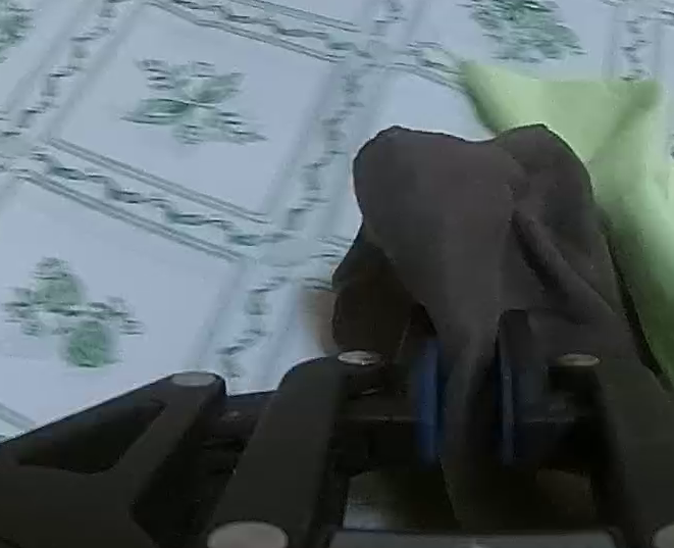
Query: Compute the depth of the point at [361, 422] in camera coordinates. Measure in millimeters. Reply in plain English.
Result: From where the picture was taken, the point at [361, 422] is about 100 mm away.
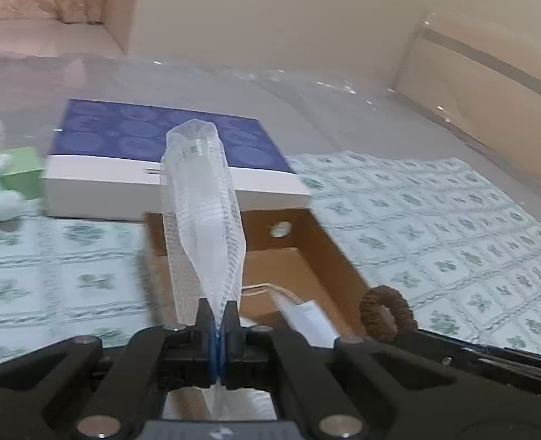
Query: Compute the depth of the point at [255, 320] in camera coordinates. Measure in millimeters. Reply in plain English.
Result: From where the picture was taken, the point at [255, 320] is about 431 mm away.
